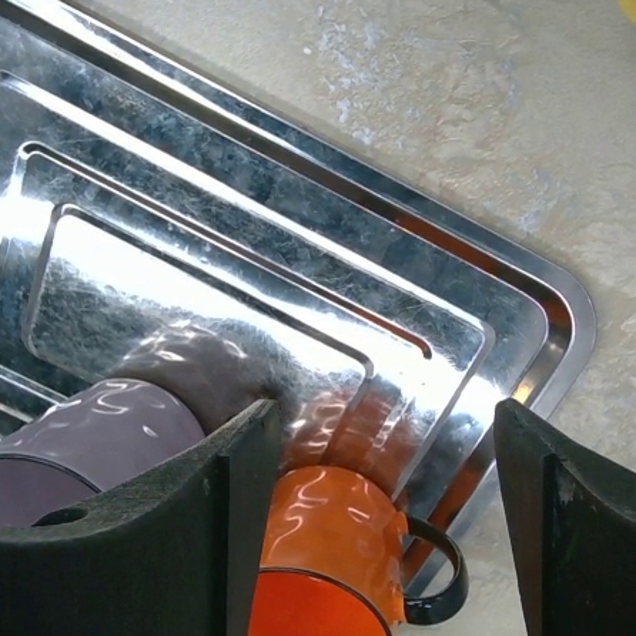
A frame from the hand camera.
<question>If this photo were flipped left-to-right, would the greyish-purple cup at [121, 427] be to the left or right of the orange-red cup at [331, 602]?</question>
<answer>right</answer>
<question>If a scanner moves across this frame left to right, which of the greyish-purple cup at [121, 427] or the orange-red cup at [331, 602] gets scanned earlier?</question>
<answer>the greyish-purple cup</answer>
